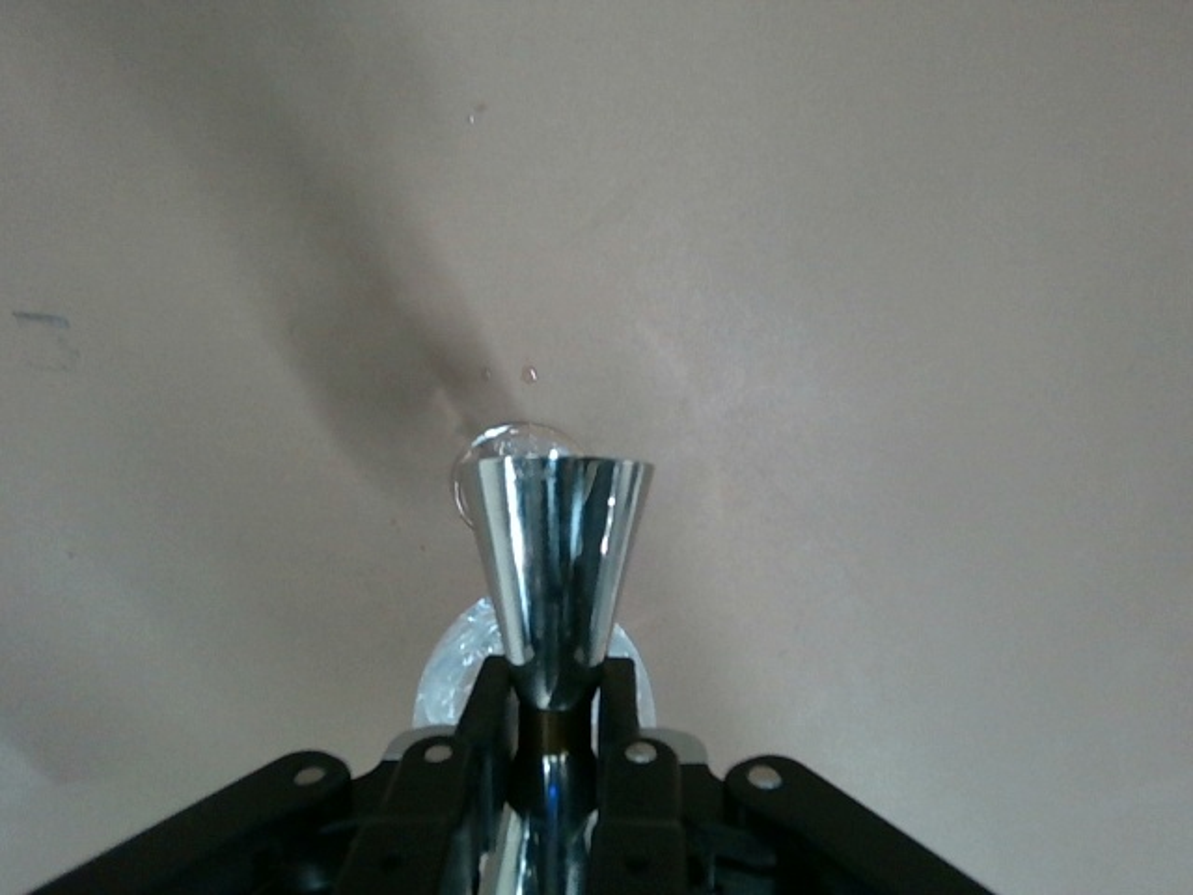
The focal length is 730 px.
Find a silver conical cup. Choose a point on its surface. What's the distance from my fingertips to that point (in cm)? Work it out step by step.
Where the fingertips would meet: pixel (557, 728), depth ≈ 16.4 cm
Silver conical cup: pixel (552, 517), depth ≈ 14.1 cm
Forward = object depth − fingertip depth = 14.1 − 16.4 = -2.3 cm
Right of the fingertips ≈ 0.1 cm
Down from the fingertips ≈ -5.0 cm
Distance = √(forward² + right² + down²) = √((-2.3)² + 0.1² + (-5.0)²) = 5.5 cm
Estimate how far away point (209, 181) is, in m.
0.274
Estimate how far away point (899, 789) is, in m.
0.509
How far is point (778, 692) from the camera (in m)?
0.445
